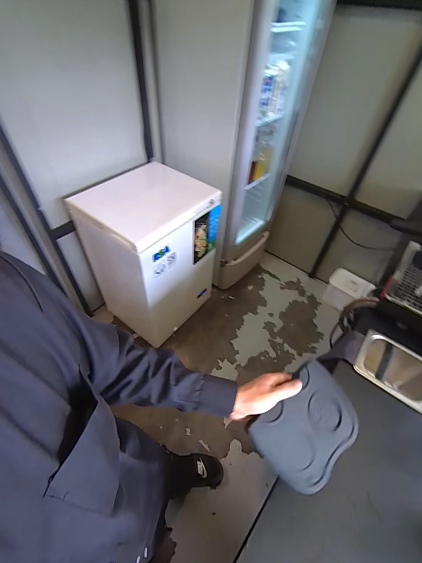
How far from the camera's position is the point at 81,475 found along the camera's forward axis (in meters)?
0.24

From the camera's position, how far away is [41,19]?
80.1cm

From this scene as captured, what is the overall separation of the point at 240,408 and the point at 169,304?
120.6 centimetres

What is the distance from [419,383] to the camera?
771mm

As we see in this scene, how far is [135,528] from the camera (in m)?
0.36

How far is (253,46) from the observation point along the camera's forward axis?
1.01 m

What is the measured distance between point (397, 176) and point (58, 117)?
195.7cm

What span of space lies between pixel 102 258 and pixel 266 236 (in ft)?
4.07

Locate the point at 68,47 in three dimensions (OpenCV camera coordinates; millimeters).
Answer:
(-495, -815, 925)

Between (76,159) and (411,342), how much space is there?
152.2cm

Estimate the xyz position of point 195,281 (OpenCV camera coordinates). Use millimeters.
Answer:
(-95, 1, 1651)

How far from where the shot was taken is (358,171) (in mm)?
1793

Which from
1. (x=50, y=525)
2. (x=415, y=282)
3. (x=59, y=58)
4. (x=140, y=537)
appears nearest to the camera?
(x=50, y=525)

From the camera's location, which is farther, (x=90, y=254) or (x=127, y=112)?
(x=90, y=254)

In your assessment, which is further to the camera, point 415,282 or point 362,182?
point 362,182

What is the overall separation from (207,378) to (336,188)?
1899 millimetres

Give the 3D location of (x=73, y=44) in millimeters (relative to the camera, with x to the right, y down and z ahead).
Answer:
(-478, -823, 921)

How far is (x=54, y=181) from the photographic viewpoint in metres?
1.19

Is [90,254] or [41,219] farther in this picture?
[90,254]

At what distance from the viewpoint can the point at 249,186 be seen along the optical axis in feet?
5.61

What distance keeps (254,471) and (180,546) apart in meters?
0.42

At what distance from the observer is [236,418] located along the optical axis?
47.3 cm

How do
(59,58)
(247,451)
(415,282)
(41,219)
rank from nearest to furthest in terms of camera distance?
1. (415,282)
2. (59,58)
3. (41,219)
4. (247,451)
